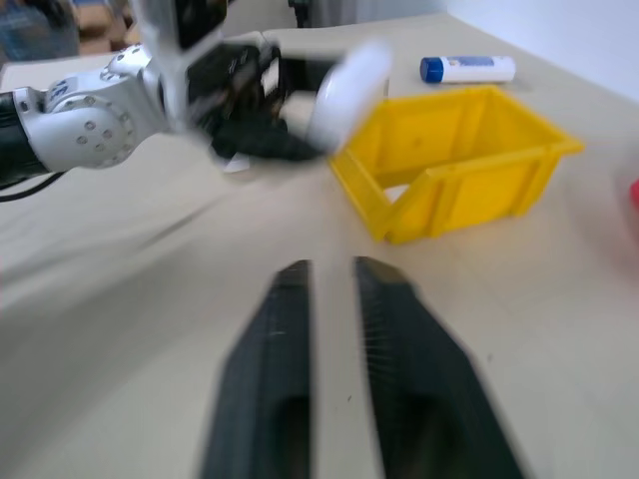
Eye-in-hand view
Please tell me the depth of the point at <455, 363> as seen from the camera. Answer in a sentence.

The camera sees the point at <455, 363> at a depth of 6.3 centimeters.

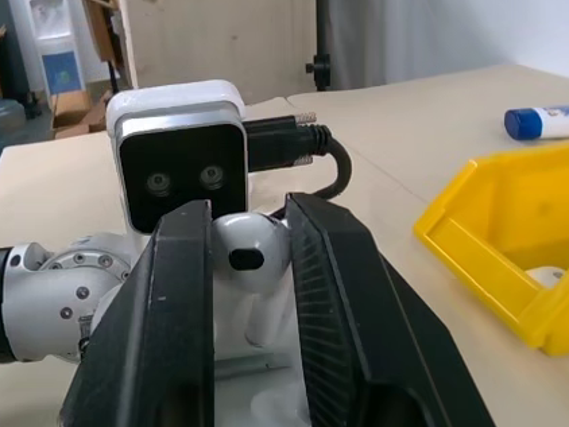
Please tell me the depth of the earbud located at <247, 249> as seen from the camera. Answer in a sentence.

The camera sees the earbud located at <247, 249> at a depth of 10.0 centimeters.

